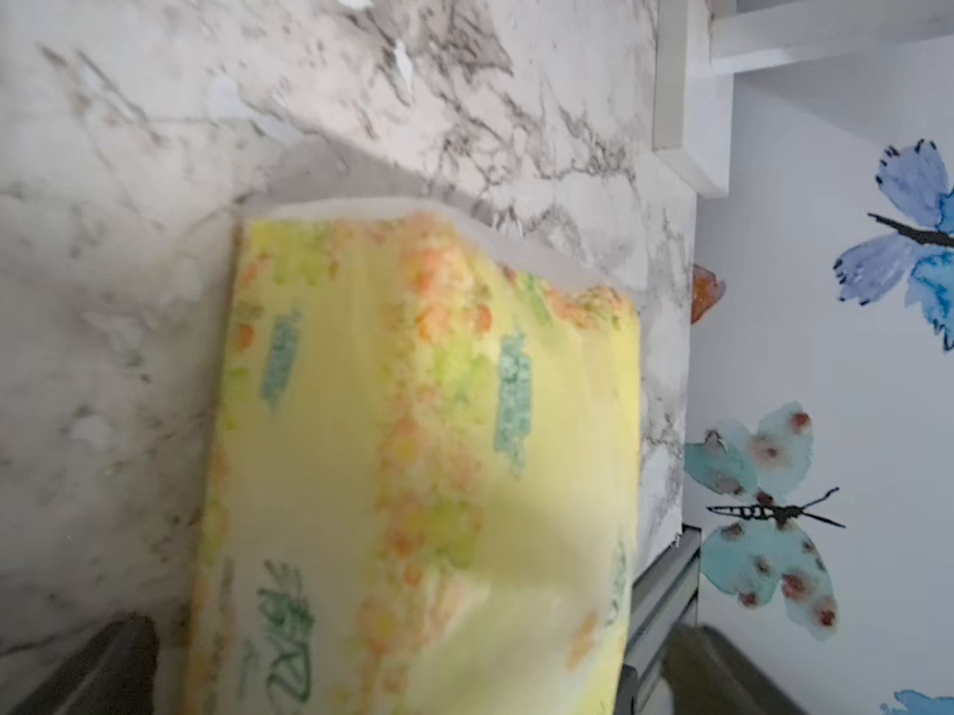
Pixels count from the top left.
camera-to-yellow-green pack at pixel <417, 456> distance (meters)	0.083
wrist-cam TCP alignment to the yellow-green pack at pixel <417, 456> (meters; use signs: + is right and up)	(0.001, 0.034)
